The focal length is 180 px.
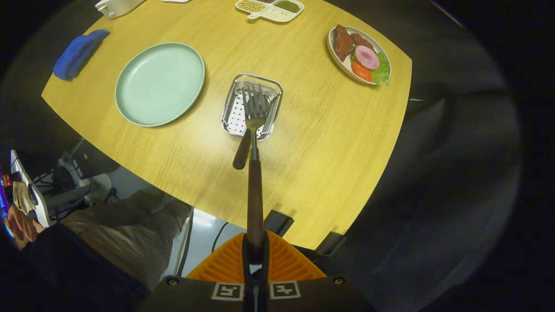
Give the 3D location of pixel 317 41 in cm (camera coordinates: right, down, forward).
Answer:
(11.5, -33.6, 37.1)

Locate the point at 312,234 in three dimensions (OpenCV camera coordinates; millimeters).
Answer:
(90, 212, 396)

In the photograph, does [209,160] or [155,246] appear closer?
[209,160]

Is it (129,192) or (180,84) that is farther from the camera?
(129,192)

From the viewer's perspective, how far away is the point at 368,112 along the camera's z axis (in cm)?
40.7

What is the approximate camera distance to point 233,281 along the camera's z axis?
0.227 ft

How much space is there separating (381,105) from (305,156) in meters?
0.277

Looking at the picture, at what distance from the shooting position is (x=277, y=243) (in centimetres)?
11.4

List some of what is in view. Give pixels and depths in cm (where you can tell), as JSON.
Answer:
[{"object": "pale green plate", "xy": [160, 84], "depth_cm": 30.5}, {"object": "fork", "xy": [255, 179], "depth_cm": 15.9}, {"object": "wooden table", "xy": [314, 140], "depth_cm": 38.2}, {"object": "wire cutlery holder", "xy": [235, 116]}]

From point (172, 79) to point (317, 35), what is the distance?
0.380 m

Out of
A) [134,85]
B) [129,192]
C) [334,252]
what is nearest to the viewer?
[134,85]

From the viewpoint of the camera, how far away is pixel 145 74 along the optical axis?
11.45 inches

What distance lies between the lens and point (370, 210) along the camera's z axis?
2.102ft

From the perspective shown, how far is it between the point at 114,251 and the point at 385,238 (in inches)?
37.75

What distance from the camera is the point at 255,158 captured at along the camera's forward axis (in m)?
0.177

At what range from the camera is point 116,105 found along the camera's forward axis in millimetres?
288

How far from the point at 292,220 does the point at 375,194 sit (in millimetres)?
450

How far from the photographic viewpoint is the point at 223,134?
1.142 ft
